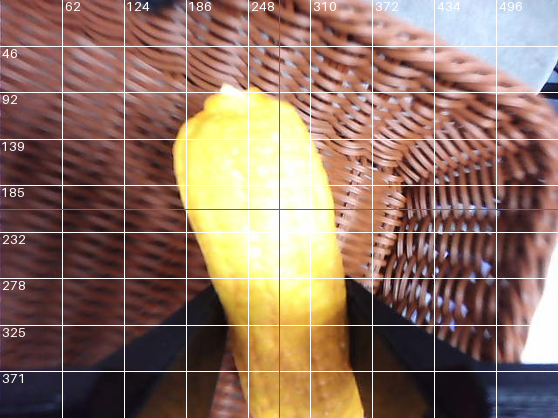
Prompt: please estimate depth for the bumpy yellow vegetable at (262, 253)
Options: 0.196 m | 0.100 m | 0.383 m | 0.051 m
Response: 0.100 m

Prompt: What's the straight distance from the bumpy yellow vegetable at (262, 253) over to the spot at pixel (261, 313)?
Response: 0.017 m

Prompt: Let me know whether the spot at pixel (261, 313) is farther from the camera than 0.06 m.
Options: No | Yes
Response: Yes

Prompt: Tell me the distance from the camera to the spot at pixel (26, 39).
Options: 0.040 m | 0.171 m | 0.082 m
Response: 0.171 m

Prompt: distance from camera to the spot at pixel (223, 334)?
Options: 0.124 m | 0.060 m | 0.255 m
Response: 0.124 m

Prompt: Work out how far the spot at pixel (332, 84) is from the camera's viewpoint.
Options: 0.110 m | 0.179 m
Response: 0.179 m

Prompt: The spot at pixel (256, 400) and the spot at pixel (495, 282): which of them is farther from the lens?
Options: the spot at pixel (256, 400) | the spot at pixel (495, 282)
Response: the spot at pixel (495, 282)

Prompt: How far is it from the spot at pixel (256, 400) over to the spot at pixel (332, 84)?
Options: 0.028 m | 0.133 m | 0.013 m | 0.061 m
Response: 0.133 m

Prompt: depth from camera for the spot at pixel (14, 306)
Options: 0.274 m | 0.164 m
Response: 0.164 m

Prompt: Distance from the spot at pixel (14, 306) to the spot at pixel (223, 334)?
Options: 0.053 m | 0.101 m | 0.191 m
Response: 0.101 m

